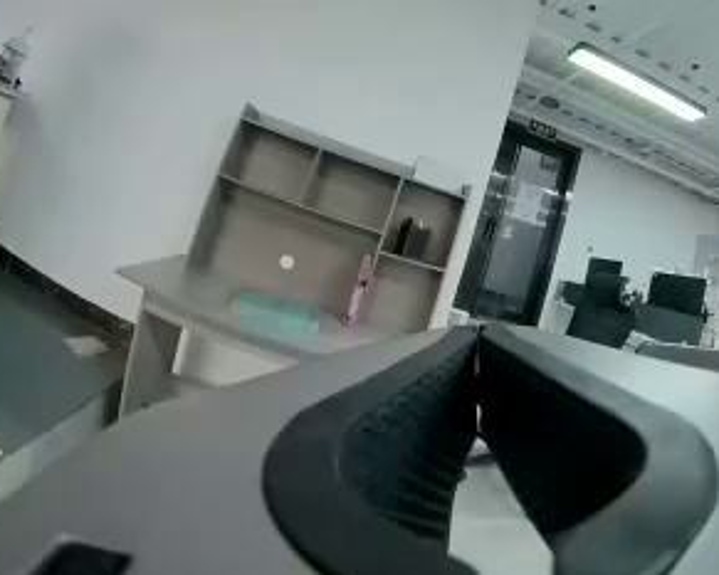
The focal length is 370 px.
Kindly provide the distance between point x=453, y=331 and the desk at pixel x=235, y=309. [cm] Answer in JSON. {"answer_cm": 111.0}
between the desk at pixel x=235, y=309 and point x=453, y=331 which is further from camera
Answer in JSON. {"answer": "desk at pixel x=235, y=309"}
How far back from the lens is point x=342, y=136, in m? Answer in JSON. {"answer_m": 1.385}
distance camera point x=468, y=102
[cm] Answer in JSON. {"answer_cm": 135.0}
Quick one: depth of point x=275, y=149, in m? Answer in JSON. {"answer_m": 1.400}
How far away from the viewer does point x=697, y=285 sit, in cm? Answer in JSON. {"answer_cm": 207.0}
